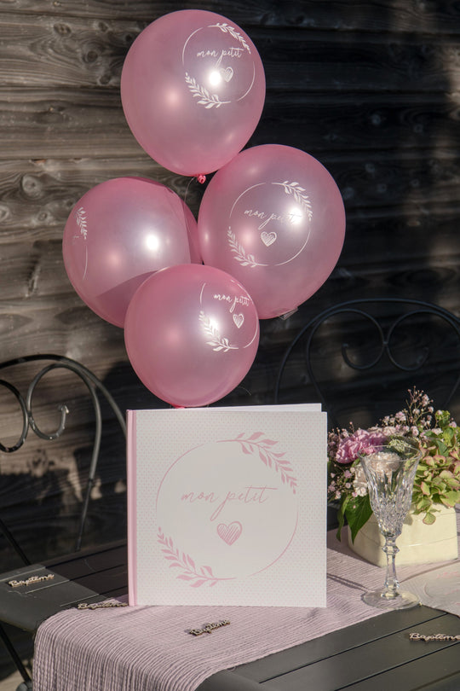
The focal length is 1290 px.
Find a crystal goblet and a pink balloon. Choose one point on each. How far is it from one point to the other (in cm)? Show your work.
Crystal goblet: at (391, 511), depth ≈ 154.4 cm
Pink balloon: at (273, 226), depth ≈ 167.4 cm
Difference in the image plane ≈ 37.9 cm
Depth difference = 167.4 - 154.4 = 13.0 cm
Total distance = √(difference in the image plane² + depth difference²) = √(37.9² + 13.0²) = 40.1 cm
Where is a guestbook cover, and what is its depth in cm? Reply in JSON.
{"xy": [227, 506], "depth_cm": 155.7}
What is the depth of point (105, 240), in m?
1.68
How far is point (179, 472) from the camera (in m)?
1.56
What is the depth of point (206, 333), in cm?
157.1
